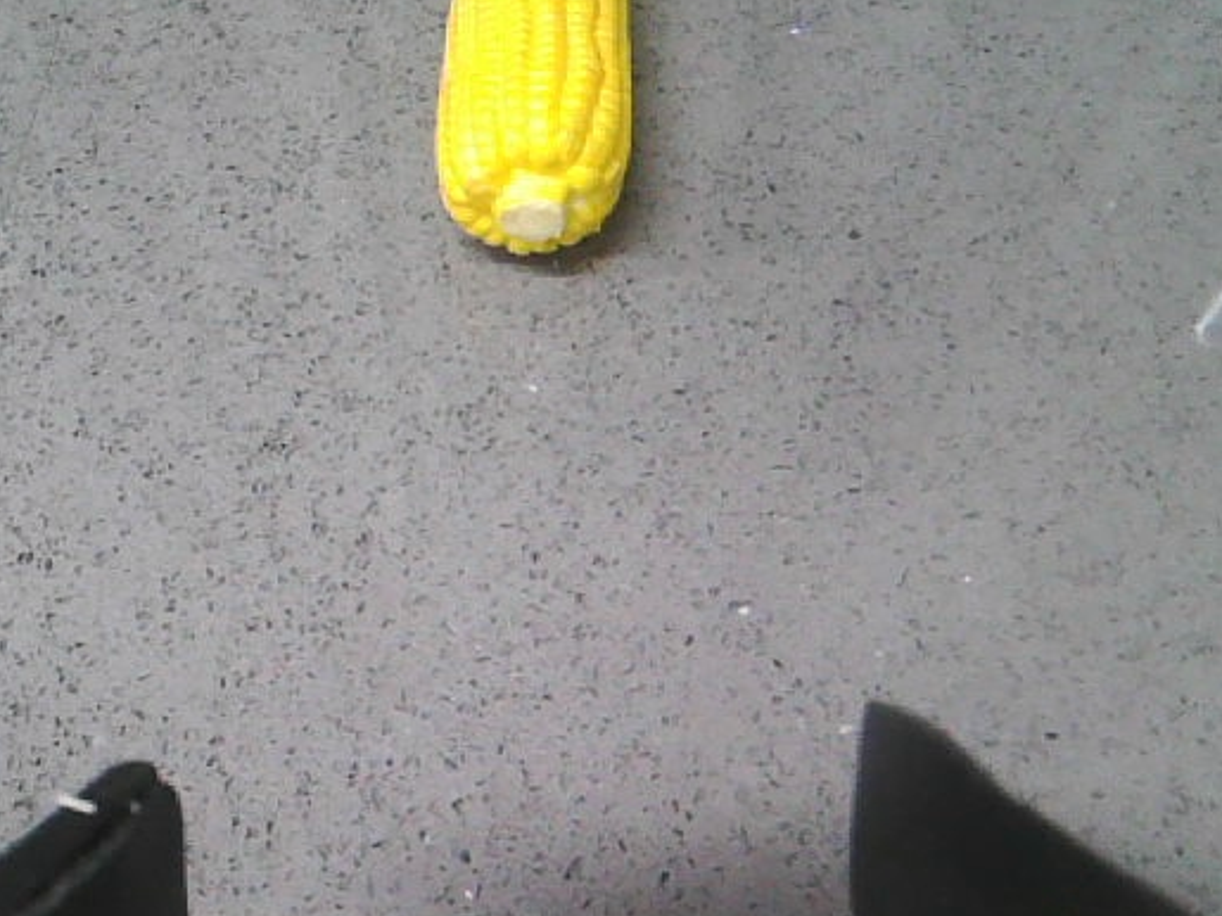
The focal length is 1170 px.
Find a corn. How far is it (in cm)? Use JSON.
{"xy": [535, 105], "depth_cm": 28.9}
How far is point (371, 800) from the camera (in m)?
0.252
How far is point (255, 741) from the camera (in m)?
0.258
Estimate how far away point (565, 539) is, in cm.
28.1
